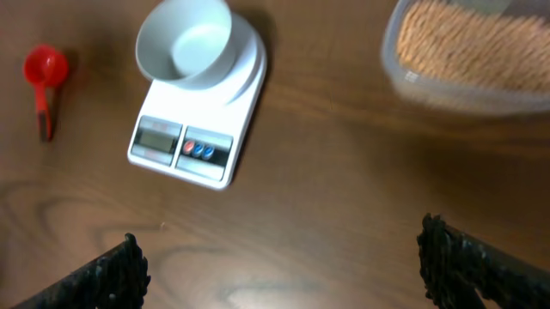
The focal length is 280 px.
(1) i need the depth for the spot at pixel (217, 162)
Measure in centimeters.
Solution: Estimated at 33.0 centimeters.
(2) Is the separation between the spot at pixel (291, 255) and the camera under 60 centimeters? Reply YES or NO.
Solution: YES
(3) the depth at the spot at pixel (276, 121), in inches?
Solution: About 13.6 inches.
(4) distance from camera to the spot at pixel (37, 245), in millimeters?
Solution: Close to 383 millimeters.
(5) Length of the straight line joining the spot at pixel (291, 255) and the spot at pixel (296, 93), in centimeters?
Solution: About 19.1 centimeters, straight-line.
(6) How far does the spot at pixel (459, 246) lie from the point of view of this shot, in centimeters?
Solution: That's 7.4 centimeters.
